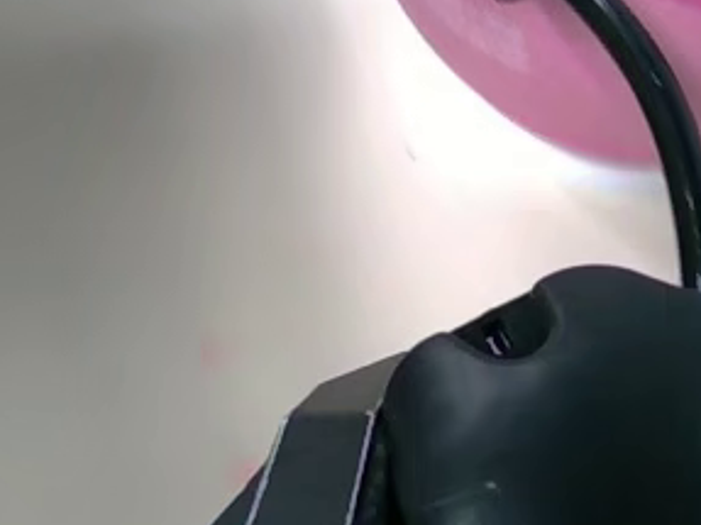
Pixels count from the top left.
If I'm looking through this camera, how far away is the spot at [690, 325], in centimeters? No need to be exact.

8 centimeters.

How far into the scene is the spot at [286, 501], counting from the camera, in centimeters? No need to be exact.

Somewhere near 7 centimeters.

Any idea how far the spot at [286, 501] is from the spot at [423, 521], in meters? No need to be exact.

Just about 0.01 meters.

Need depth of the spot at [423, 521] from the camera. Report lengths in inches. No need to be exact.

3 inches or so.

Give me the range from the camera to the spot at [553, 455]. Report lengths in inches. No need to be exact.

Close to 3 inches.

